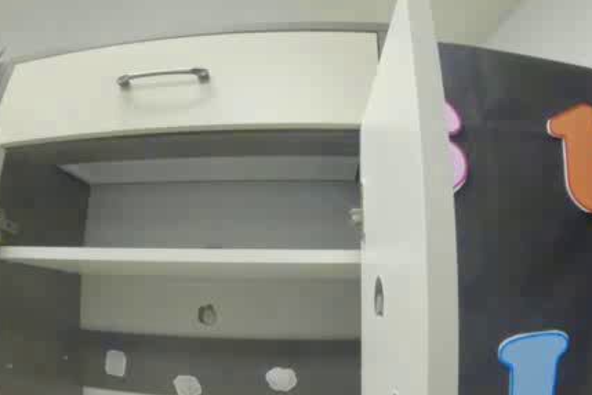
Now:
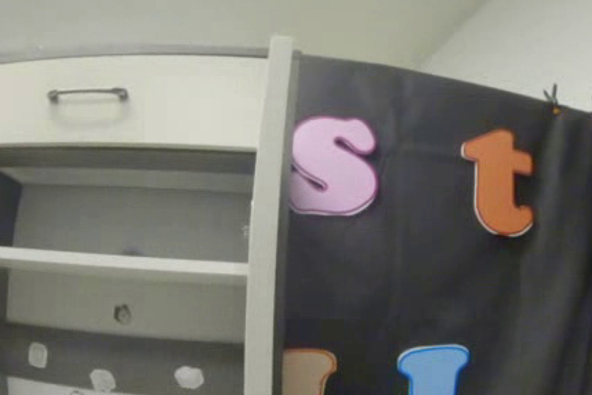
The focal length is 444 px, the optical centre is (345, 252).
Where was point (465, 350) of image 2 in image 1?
[564, 335]
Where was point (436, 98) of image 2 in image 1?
[515, 75]
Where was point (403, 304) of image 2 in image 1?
[501, 289]
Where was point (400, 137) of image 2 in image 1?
[484, 115]
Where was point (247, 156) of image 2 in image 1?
[346, 133]
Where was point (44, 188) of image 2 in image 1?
[115, 187]
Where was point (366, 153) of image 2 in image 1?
[453, 134]
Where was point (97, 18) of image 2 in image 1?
[142, 21]
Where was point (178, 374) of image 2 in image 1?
[269, 377]
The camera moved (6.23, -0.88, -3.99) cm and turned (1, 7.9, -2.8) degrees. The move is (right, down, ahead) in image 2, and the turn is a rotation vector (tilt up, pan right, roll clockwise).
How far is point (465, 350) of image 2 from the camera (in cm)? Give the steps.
Same point in image 1: (564, 335)
Lens distortion: too large to triangulate
Estimated depth ≈ 88.0 cm
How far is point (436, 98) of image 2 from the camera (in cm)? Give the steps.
Same point in image 1: (515, 75)
Lens distortion: too large to triangulate
Estimated depth ≈ 99.4 cm
